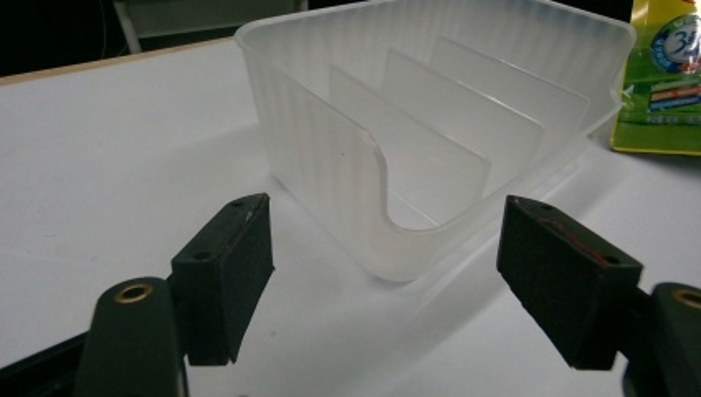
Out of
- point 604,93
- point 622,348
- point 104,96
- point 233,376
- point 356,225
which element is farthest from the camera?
point 104,96

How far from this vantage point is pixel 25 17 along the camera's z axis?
118.2cm

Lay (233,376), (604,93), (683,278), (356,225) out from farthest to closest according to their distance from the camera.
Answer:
(604,93) → (683,278) → (356,225) → (233,376)

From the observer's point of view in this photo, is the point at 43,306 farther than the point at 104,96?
No

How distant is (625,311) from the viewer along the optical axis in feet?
0.223

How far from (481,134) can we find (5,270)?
0.936ft

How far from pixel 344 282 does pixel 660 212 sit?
0.232 meters

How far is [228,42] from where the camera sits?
40.5cm

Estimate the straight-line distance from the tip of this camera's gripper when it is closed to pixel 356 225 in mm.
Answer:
65

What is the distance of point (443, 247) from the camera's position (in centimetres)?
18.9

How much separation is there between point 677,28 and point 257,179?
34.3 cm

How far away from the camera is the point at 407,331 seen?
0.173 meters

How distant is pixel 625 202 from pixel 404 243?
0.197 m

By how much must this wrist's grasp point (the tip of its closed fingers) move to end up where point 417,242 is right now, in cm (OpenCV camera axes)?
(2.0, 1.2, 4.7)

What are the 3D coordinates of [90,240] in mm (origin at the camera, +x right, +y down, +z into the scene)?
(-143, 23, 196)

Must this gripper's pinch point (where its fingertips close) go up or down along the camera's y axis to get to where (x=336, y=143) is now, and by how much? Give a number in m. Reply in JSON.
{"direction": "up", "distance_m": 0.032}

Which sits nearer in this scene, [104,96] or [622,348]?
[622,348]

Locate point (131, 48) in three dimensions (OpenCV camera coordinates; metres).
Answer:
(-0.849, -0.581, 1.378)

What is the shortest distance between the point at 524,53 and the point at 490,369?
9.66 inches

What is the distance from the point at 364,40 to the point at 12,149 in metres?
0.253

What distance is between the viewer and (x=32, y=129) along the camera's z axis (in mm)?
261

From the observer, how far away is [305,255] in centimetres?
20.1

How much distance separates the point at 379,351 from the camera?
0.541 ft

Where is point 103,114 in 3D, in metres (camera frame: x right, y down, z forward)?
(-0.196, -0.066, 0.282)

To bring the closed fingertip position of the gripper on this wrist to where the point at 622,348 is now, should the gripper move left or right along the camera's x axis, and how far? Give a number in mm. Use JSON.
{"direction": "right", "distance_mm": 43}

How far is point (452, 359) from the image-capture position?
0.165m

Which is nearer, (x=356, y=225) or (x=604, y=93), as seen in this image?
(x=356, y=225)
